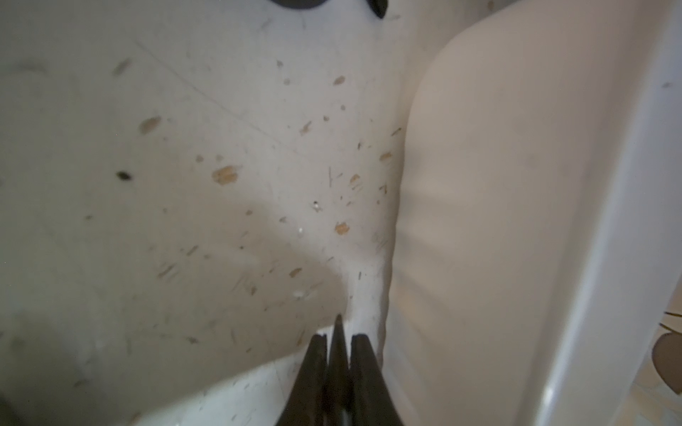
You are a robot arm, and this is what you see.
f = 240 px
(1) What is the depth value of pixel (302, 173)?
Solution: 8.1cm.
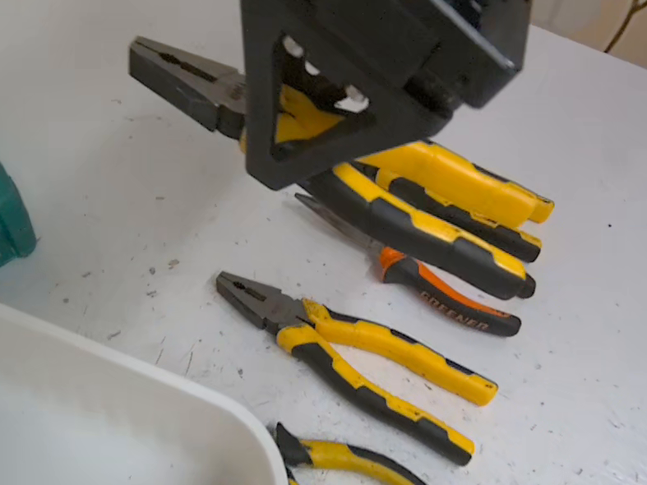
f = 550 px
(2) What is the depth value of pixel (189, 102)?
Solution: 21.7cm.
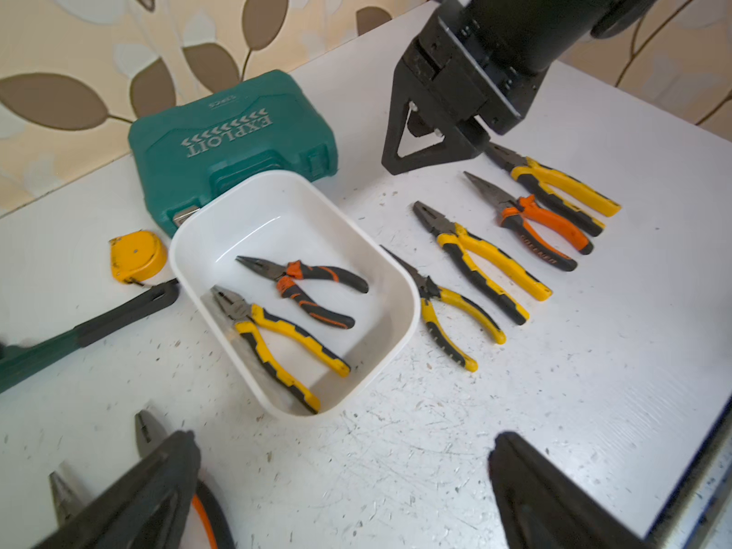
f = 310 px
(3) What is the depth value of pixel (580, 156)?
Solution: 44.9cm.
